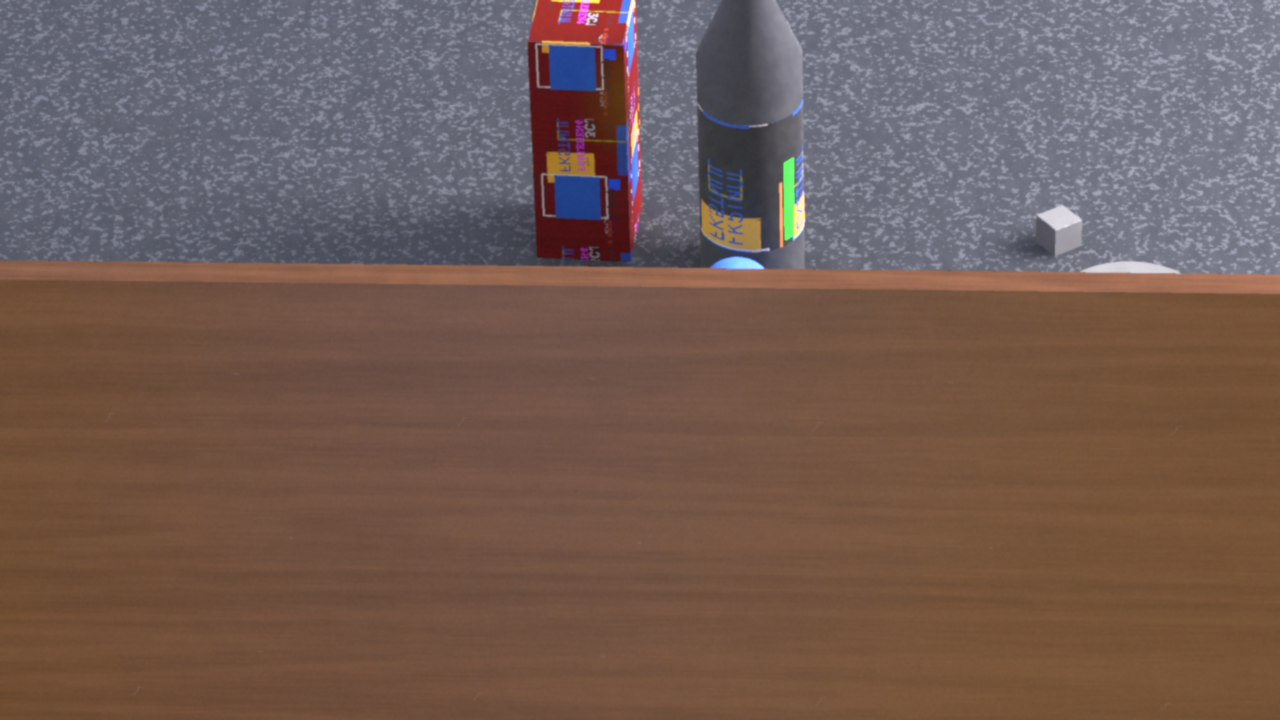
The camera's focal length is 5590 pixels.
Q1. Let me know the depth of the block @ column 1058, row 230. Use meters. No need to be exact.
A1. 4.1 m

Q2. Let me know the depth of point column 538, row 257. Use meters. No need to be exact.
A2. 4.1 m

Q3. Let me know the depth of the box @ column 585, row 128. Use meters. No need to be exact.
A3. 4.0 m

